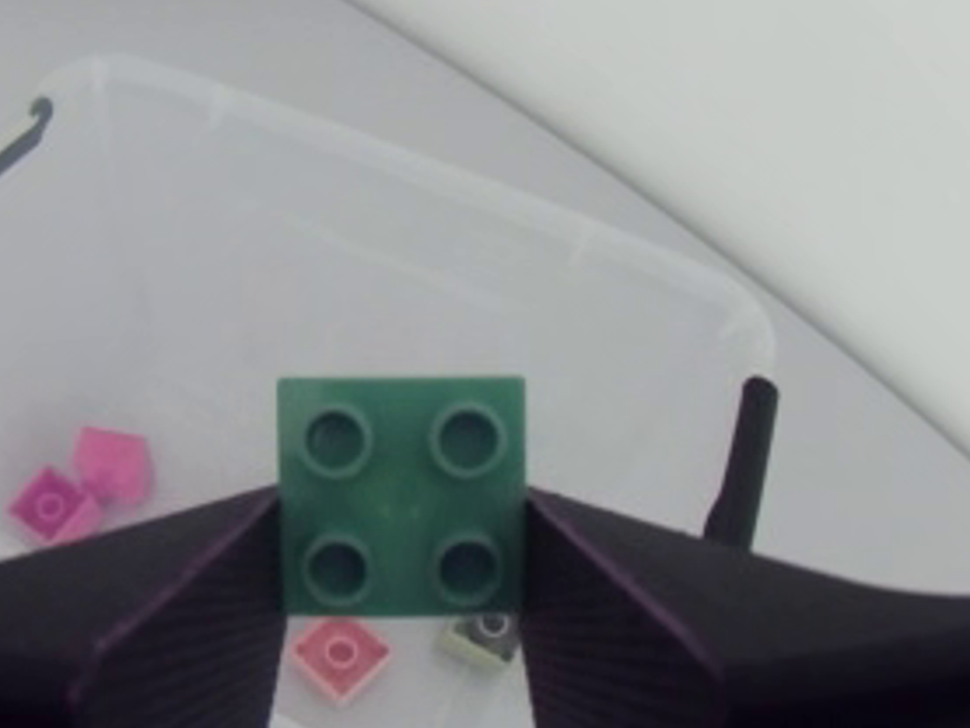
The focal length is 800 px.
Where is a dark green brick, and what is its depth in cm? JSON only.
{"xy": [404, 470], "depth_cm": 9.7}
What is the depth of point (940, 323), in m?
0.424
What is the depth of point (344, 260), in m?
0.294
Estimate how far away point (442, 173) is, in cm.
27.0
